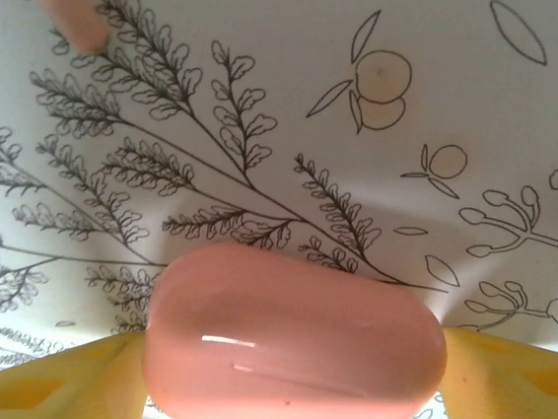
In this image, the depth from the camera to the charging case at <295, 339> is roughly 2.6 inches.
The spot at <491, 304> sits 3.4 inches from the camera.
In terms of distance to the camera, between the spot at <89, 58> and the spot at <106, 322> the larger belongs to the spot at <106, 322>.
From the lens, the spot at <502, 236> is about 3.0 inches away.
